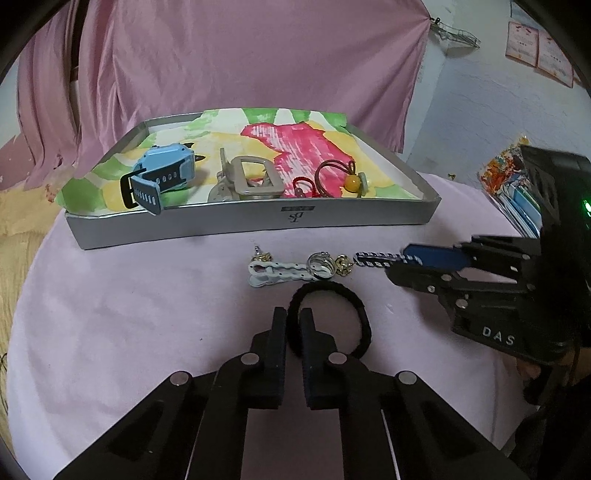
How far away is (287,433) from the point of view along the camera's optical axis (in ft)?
0.282

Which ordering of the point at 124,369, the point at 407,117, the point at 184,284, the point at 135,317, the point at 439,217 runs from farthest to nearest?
the point at 407,117 > the point at 439,217 > the point at 184,284 > the point at 135,317 > the point at 124,369

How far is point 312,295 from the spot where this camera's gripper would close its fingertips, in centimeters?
2.0

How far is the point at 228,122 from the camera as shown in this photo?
0.291 m

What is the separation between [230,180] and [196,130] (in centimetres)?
21.0

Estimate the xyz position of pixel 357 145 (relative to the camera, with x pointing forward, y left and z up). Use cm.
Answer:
(32.4, -10.4, 18.0)

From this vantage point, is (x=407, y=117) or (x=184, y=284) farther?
(x=407, y=117)

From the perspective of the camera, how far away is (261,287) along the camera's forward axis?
14.0 centimetres

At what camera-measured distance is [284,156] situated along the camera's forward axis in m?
0.267

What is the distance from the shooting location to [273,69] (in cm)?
67.7

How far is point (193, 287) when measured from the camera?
0.130 m

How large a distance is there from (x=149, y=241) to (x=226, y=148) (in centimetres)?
17.3

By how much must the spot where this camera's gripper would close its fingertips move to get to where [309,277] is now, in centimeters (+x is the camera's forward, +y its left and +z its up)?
(1.7, -1.1, 2.1)

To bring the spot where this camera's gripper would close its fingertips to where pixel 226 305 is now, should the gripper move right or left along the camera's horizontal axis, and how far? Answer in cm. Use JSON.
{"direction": "left", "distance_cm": 3.8}

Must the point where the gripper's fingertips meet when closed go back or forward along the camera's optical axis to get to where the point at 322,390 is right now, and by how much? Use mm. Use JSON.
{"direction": "back", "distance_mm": 65}

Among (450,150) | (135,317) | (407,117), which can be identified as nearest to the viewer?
(135,317)

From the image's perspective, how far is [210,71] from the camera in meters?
0.608

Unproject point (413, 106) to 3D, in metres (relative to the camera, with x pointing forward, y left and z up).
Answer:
(0.955, -0.697, 0.865)

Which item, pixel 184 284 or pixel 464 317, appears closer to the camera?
pixel 464 317

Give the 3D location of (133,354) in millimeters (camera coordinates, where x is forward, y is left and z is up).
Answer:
(94, 87, -53)

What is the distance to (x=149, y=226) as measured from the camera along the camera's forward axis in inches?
5.20

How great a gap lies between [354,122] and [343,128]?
72.3 centimetres

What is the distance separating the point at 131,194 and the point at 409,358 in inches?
8.37

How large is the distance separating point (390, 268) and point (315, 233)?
0.211ft

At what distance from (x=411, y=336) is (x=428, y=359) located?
21mm

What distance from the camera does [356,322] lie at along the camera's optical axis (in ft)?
0.440

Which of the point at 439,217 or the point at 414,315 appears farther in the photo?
the point at 439,217
